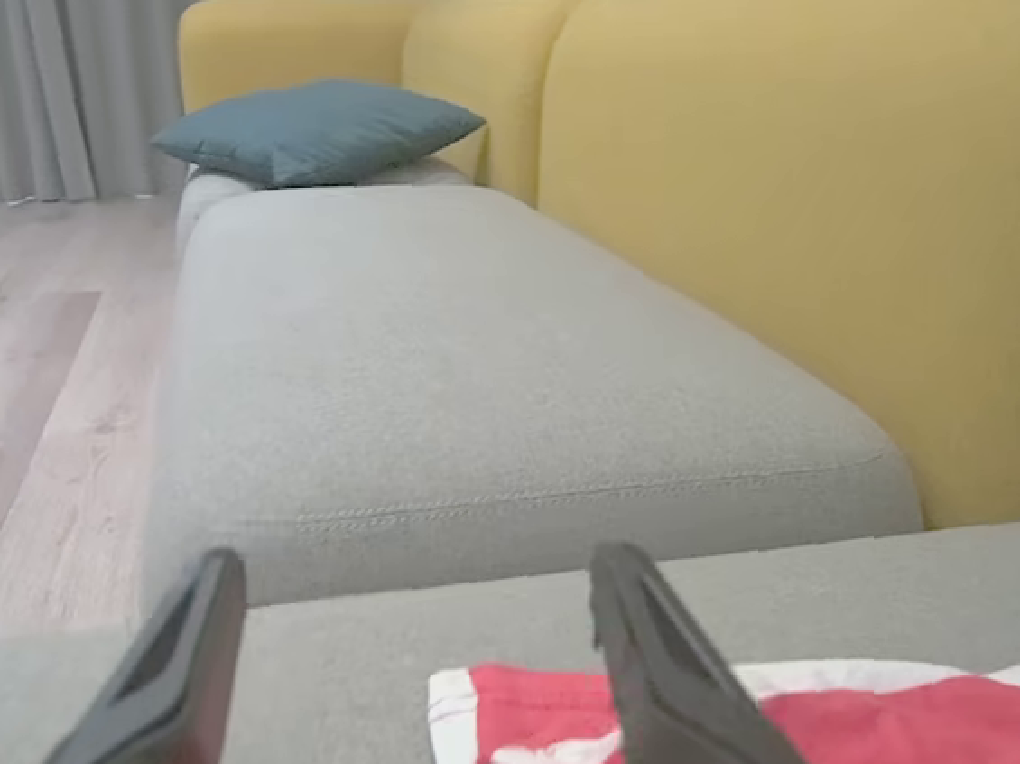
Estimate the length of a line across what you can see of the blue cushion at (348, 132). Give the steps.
True size ~ 64.3 cm
Edges: (154, 139), (484, 128)
Size in pixels = sqrt((484 - 154)**2 + (139 - 128)**2) = 330 px
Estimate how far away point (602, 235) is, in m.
1.277
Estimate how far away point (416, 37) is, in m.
2.375
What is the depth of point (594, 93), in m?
1.277
